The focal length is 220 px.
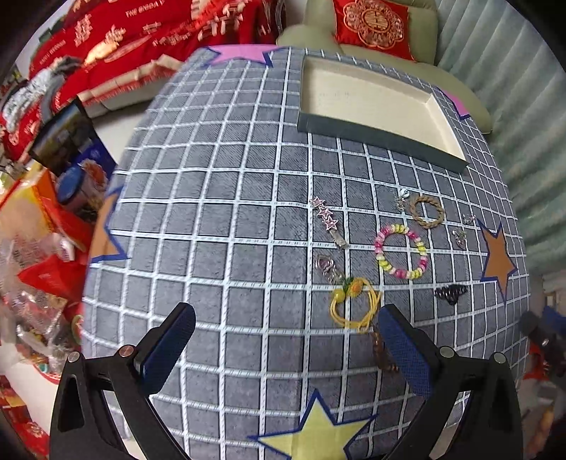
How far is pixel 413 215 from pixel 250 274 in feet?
0.668

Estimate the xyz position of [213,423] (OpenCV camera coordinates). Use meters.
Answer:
(-0.071, 0.179, 0.152)

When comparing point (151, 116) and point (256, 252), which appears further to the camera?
point (151, 116)

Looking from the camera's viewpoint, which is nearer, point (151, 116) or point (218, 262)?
point (218, 262)

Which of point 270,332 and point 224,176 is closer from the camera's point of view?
point 270,332

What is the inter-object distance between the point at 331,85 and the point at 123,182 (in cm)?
36.5

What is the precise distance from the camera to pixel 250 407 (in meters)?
0.162

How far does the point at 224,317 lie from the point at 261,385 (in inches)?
2.92

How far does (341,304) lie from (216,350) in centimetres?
12.7

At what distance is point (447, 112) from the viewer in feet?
1.152

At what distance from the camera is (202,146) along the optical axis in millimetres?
246

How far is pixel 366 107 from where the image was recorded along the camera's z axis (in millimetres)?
295

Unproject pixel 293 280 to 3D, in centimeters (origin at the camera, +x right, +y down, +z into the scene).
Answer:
(0.7, 3.6, 20.4)

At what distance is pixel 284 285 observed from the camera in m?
0.202

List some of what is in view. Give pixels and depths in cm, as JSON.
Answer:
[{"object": "grey grid-patterned cloth-covered bench", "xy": [219, 219], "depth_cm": 21.7}]

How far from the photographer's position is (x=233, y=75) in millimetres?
306

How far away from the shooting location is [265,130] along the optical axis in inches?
10.27

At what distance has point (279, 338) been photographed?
0.187 metres
